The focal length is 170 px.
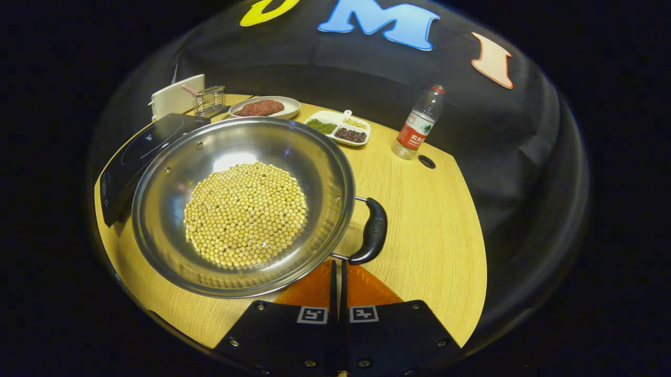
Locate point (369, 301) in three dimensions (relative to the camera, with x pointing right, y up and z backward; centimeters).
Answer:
(1.9, -7.1, -7.6)

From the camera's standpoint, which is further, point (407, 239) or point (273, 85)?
point (273, 85)

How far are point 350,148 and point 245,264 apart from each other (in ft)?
1.057

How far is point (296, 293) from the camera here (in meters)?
0.085

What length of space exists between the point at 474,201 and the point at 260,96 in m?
1.024

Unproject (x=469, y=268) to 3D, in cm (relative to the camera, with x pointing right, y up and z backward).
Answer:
(23.8, -15.4, -20.1)

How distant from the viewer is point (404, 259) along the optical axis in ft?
0.666

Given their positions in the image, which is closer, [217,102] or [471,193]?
[217,102]

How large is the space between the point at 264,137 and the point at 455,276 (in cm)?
40.0

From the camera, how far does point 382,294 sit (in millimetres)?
82

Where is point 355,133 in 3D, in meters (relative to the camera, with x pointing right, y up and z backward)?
(0.045, 0.165, -0.394)

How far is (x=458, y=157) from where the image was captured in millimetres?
486

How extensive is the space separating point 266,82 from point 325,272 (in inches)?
27.61

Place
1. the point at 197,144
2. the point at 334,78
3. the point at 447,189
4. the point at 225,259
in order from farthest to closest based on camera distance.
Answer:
the point at 334,78 > the point at 447,189 > the point at 197,144 > the point at 225,259

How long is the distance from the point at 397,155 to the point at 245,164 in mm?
334

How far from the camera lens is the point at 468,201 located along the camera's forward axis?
32.9 cm

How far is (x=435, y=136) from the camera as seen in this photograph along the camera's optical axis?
18.40 inches

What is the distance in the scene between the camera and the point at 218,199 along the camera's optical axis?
189 millimetres

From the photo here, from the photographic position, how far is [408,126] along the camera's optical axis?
33.7cm

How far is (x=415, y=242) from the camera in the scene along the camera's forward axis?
226 mm

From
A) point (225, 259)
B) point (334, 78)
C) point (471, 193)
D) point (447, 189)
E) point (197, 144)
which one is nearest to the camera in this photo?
point (225, 259)

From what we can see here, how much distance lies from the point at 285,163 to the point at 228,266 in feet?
0.589

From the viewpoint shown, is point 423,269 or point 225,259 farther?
point 423,269
